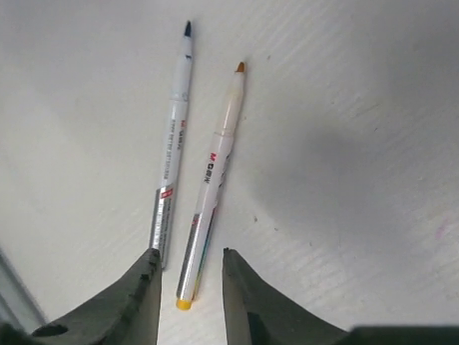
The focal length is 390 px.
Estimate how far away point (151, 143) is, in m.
0.211
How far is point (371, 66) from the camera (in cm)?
15.5
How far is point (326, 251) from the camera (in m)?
0.181
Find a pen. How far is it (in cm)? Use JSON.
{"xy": [225, 133], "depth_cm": 18.8}
